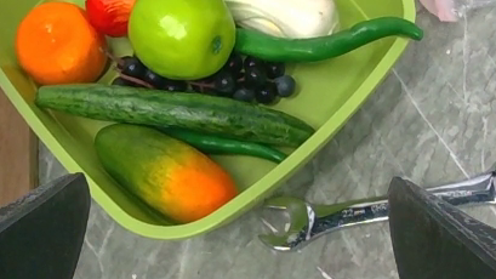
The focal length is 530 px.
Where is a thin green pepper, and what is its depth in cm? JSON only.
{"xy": [257, 45], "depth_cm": 42.0}
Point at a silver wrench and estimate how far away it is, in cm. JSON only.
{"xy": [492, 187], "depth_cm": 39.0}
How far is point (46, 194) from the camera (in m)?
0.123
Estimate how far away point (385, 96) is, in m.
0.440
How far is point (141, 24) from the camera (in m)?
0.387
